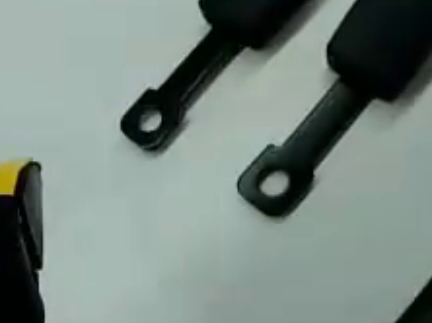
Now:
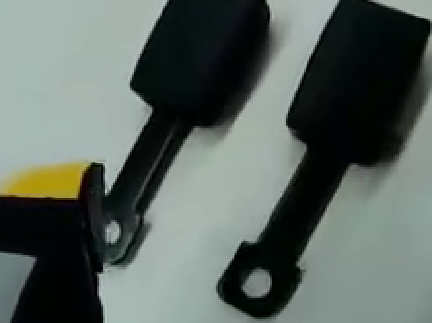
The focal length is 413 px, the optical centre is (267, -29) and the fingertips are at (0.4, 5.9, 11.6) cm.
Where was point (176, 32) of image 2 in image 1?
out of view
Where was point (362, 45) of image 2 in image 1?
out of view
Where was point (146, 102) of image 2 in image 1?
[207, 20]
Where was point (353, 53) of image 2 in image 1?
[392, 2]
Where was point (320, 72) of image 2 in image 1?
[362, 12]
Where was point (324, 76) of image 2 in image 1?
[365, 16]
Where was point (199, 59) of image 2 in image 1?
out of view
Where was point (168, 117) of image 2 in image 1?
[223, 36]
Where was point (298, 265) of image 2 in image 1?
[314, 173]
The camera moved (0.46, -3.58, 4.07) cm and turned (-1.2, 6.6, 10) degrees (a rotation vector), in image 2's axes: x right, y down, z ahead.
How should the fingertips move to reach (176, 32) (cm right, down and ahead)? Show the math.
Match in image 1: out of view, so can't triangulate
Estimated depth ≈ 20.2 cm
Right of the camera ≈ -4.6 cm
Down from the camera ≈ 3.0 cm
From the fingertips = (right, down, depth) - fingertips = (-4.6, 3.0, 20.2) - (0.4, 5.9, 11.6) = (-5.0, -2.9, 8.6) cm
Would the fingertips close on that exact spot? no
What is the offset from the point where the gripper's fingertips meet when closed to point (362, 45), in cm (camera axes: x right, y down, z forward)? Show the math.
Match in image 1: out of view, so can't triangulate
Estimated depth ≈ 18.4 cm
Right of the camera ≈ 4.4 cm
Down from the camera ≈ 3.4 cm
From the fingertips = (right, down, depth) - fingertips = (4.4, 3.4, 18.4) - (0.4, 5.9, 11.6) = (4.0, -2.5, 6.8) cm
Would the fingertips close on that exact spot? no
